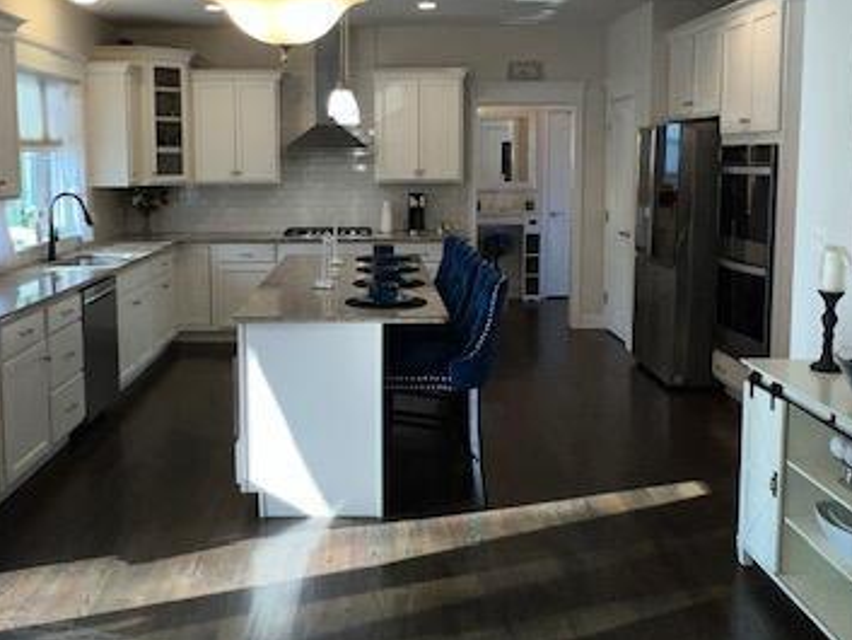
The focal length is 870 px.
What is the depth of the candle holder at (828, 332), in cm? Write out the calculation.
Edge pixels: (828, 290), (825, 374)
Real span ~ 29.5 cm
Apparent span = sqrt((828 - 825)**2 + (374 - 290)**2) = 84 px
Distance from the camera = focal length * real span / apparent span = 870 * 29.5 / 84 = 305.5 cm
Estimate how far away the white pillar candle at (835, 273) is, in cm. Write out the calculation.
Edge pixels: (837, 246), (832, 294)
Real span ~ 16.8 cm
Apparent span = sqrt((837 - 832)**2 + (294 - 246)**2) = 48 px
Distance from the camera = focal length * real span / apparent span = 870 * 16.8 / 48 = 304.5 cm
